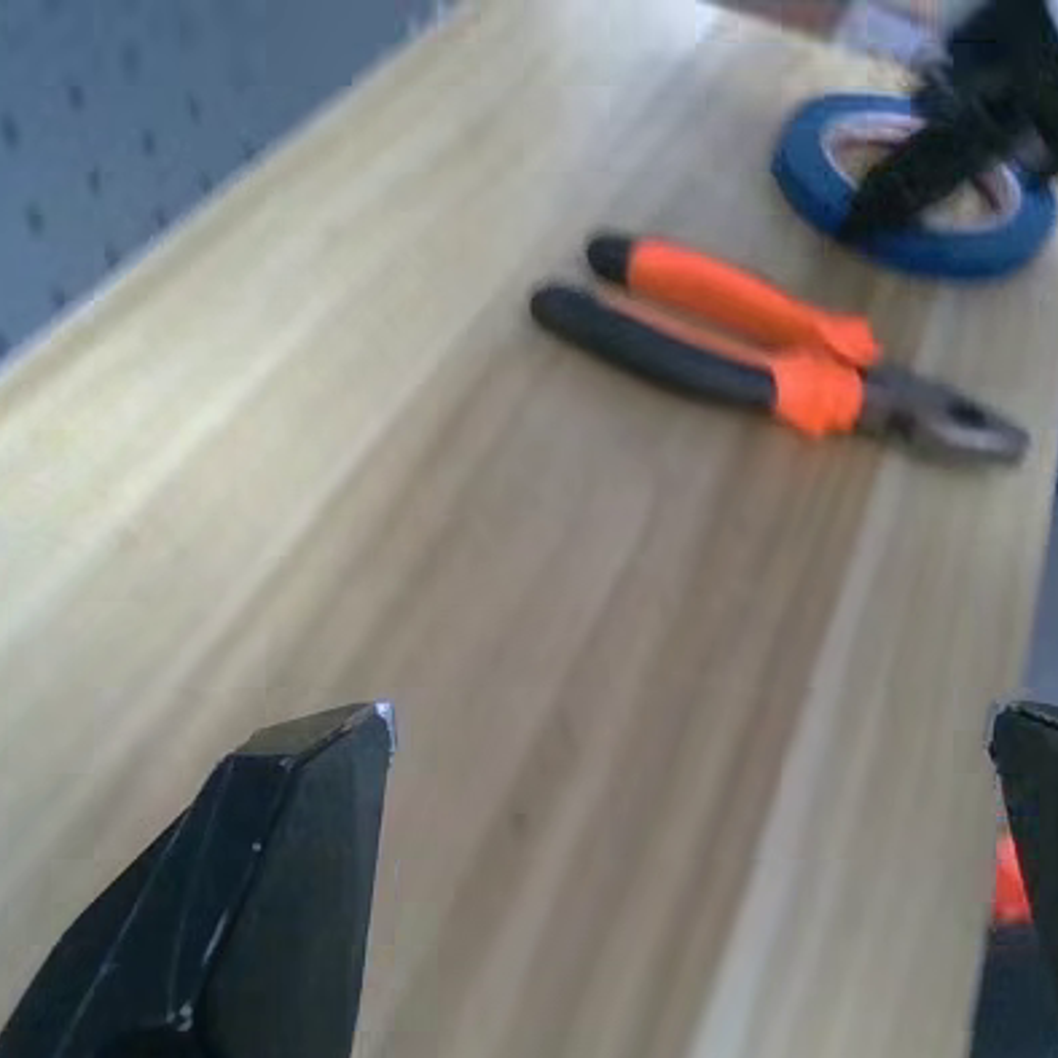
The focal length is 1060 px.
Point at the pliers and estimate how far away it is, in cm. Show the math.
Position in the image: (809, 369)
Endpoints: (620, 294), (1022, 455)
Size in the image = sqrt((1022 - 620)^2 + (455 - 294)^2) = 433 px
True size ≈ 14.1 cm
Distance = focal length * true size / size in the image = 1060 * 14.1 / 433 = 34.5 cm
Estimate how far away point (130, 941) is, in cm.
6.6
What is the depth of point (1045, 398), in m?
0.366
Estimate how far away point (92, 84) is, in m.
0.278
